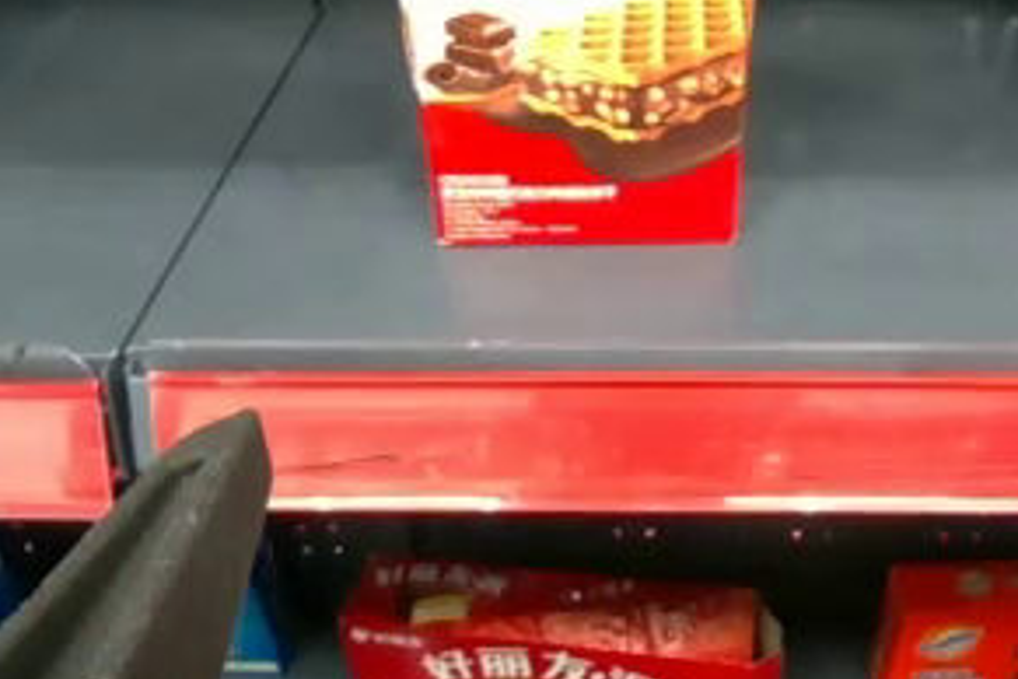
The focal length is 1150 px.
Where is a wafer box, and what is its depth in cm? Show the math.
Location: (582, 43)
Edge pixels: (407, 52), (750, 52)
Apparent size = 750 − 407 = 343 px
True size ≈ 9.8 cm
Distance from the camera = focal length × true size / apparent size = 1150 × 9.8 / 343 = 32.9 cm
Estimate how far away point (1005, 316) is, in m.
0.330
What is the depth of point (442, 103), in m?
0.334
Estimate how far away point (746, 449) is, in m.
0.317
